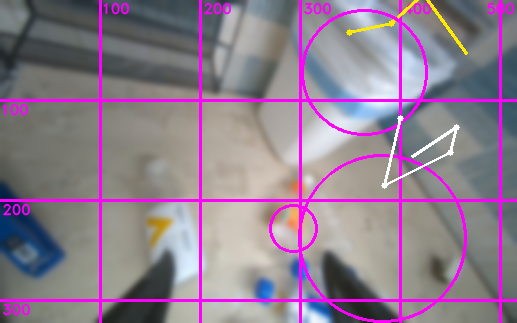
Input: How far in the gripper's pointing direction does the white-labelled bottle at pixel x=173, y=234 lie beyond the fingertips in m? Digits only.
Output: 0.113
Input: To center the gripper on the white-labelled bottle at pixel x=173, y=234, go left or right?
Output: left
